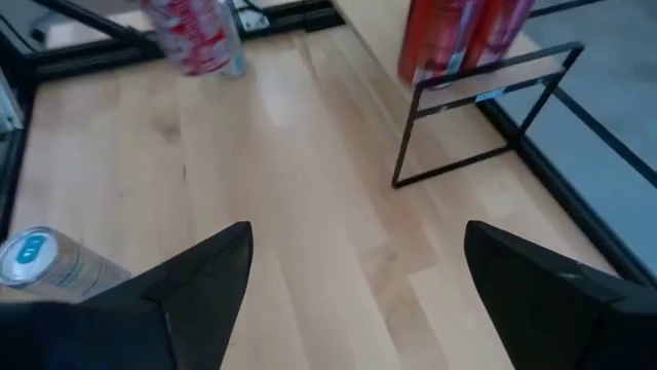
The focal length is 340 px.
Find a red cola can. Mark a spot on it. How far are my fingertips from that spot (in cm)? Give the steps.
Where the fingertips would meet: at (359, 241), depth ≈ 10.9 cm
Red cola can: at (192, 37), depth ≈ 33.3 cm
Forward = object depth - fingertip depth = 33.3 - 10.9 = 22.4 cm
Right of the fingertips ≈ -14.5 cm
Down from the fingertips ≈ -16.6 cm
Distance = sqrt(forward^2 + right^2 + down^2) = sqrt(22.4^2 + (-14.5)^2 + (-16.6)^2) = 31.4 cm
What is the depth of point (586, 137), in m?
1.62
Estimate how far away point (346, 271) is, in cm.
40.6
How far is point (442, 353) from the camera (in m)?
0.36
